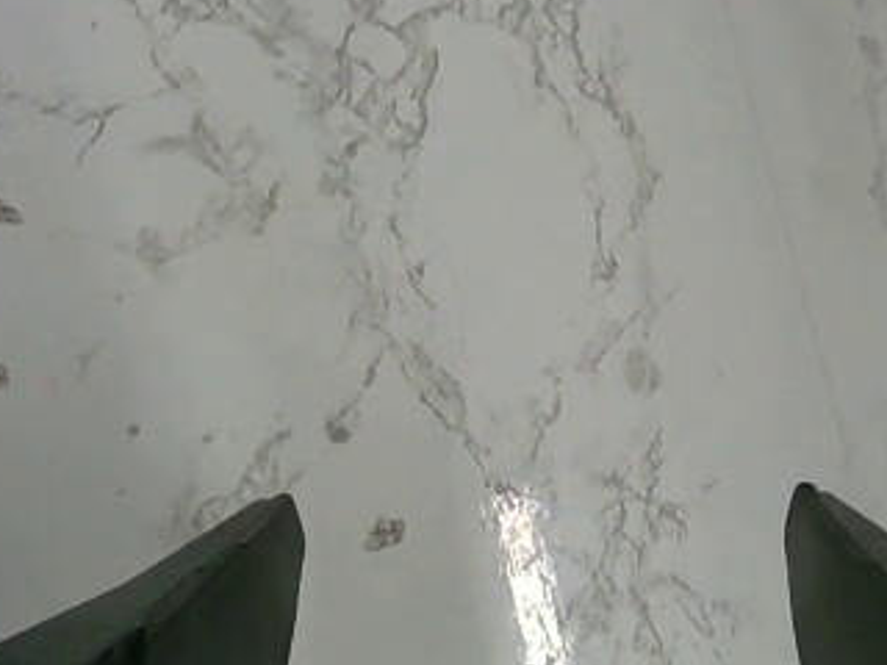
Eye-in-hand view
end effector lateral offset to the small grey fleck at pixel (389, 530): left: 1.4 inches
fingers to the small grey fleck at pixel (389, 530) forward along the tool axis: 1.9 inches
